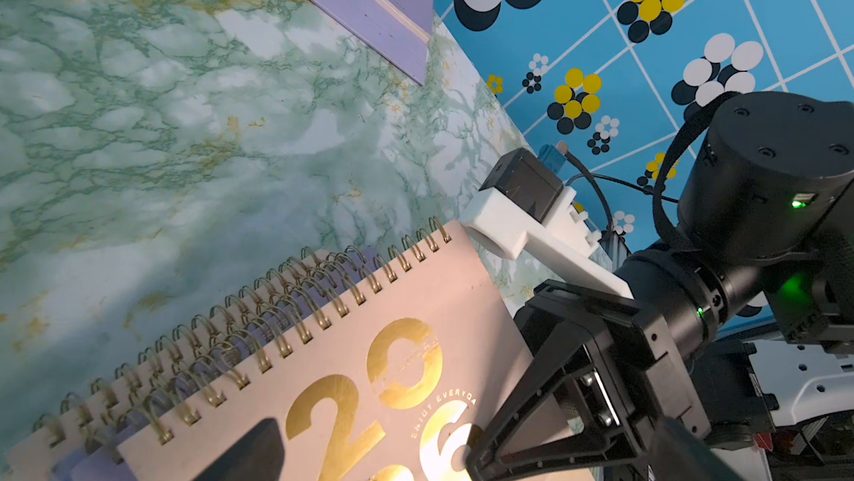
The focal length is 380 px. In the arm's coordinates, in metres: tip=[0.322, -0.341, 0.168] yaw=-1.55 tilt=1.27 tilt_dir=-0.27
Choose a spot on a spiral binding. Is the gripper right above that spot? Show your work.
Spiral binding: at (152, 388)
Where the gripper would land: (297, 478)
Gap right in the image: about -0.055 m
Gap up in the image: about 0.028 m
Image right, in the arm's axes = (cos(yaw), sin(yaw)) = (cos(-1.55), sin(-1.55)) = (0.021, -1.000)
Image up, in the arm's axes = (-sin(yaw), cos(yaw)) = (1.000, 0.021)
Move = gap right * image right + gap up * image up = -0.055 * (0.021, -1.000) + 0.028 * (1.000, 0.021) = (0.027, 0.056) m
New position = tip + move = (0.322, -0.341) + (0.027, 0.056) = (0.349, -0.285) m
Distance to move = sqrt(0.027^2 + 0.056^2) = 0.062 m
Lined up (within 0.02 m)? 0.062 >= 0.02, so no
